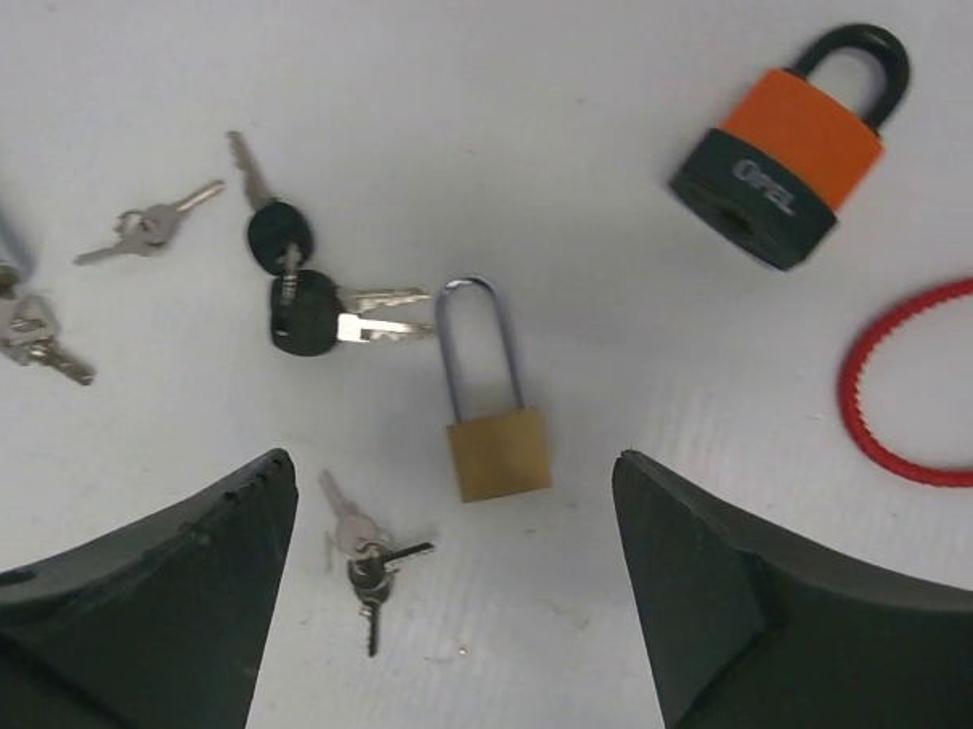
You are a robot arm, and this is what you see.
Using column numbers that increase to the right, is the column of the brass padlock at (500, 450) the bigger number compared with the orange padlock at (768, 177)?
no
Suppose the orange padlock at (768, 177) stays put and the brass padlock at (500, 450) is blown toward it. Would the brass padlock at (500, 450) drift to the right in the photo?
yes
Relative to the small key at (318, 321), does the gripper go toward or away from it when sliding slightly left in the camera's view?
toward
